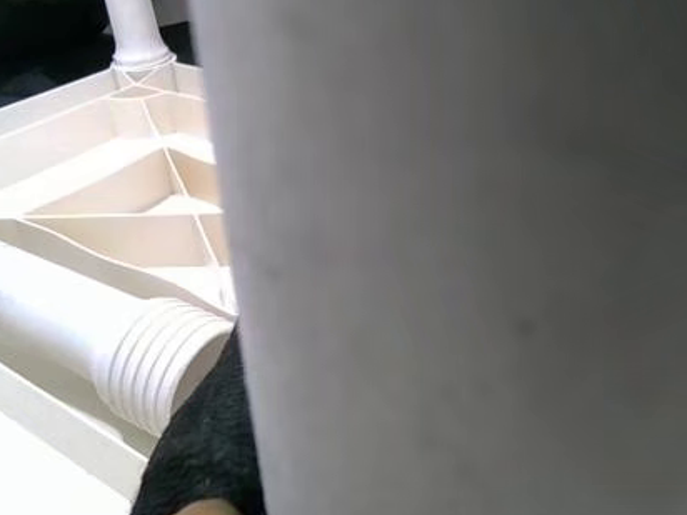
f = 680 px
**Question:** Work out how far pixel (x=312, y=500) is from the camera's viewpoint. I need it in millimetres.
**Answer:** Approximately 63 mm.

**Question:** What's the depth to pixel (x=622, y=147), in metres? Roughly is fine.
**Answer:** 0.04 m or so.

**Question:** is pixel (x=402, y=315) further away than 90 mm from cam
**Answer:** No.

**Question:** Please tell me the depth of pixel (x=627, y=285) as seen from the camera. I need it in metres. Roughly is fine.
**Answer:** Roughly 0.05 m.

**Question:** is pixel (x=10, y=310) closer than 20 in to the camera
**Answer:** Yes.

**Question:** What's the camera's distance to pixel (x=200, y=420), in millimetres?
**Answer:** 74 mm or so.

